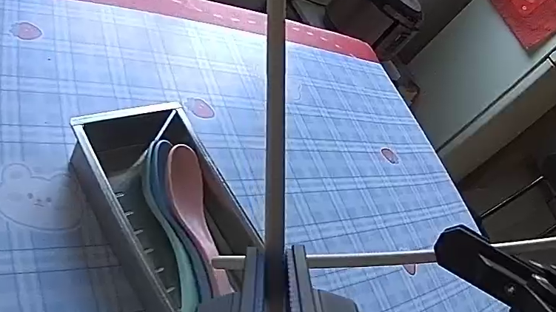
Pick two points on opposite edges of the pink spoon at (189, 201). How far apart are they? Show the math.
Real size ≈ 10.3 cm
Edge pixels: (174, 145), (211, 285)
Apparent size = √((211 − 174)² + (285 − 145)²) = 145 px
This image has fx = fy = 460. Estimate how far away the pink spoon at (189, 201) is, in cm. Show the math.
Depth = focal length × real size ÷ apparent size = 460 × 10.3 ÷ 145 = 32.7 cm
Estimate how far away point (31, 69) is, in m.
0.341
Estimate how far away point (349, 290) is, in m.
0.399
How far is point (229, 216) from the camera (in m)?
0.334
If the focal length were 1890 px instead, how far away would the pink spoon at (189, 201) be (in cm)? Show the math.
Depth = focal length × real size ÷ apparent size = 1890 × 10.3 ÷ 145 = 134.3 cm
